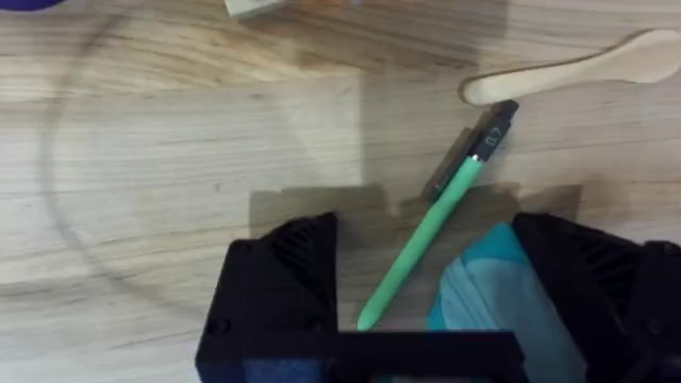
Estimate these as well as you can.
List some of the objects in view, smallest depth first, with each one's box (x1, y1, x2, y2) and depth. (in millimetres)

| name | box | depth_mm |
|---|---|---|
| green pen | [358, 100, 518, 331] | 192 |
| wooden spoon | [462, 30, 681, 105] | 192 |

